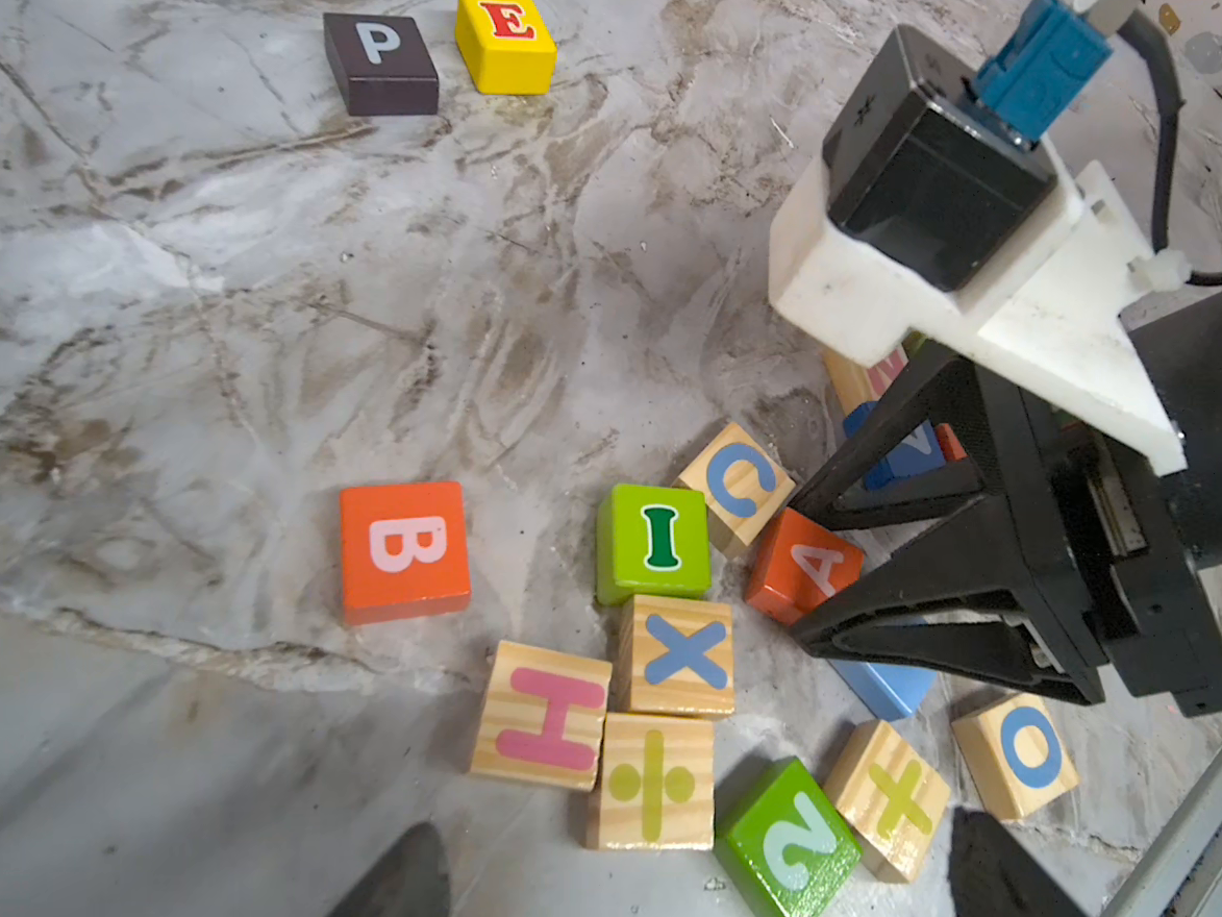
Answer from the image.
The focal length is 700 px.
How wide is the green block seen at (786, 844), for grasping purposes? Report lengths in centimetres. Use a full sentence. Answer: To fit around the green block seen at (786, 844), the fingers should spread 3.2 cm.
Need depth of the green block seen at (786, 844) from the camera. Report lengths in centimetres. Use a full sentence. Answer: The green block seen at (786, 844) has a depth from the camera of 18.1 cm.
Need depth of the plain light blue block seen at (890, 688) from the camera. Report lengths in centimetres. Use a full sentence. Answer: The distance between the camera and the plain light blue block seen at (890, 688) comes out to 21.5 cm.
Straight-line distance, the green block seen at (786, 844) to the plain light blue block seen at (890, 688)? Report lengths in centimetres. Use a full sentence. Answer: The green block seen at (786, 844) and the plain light blue block seen at (890, 688) sit about 5.6 cm from each other.
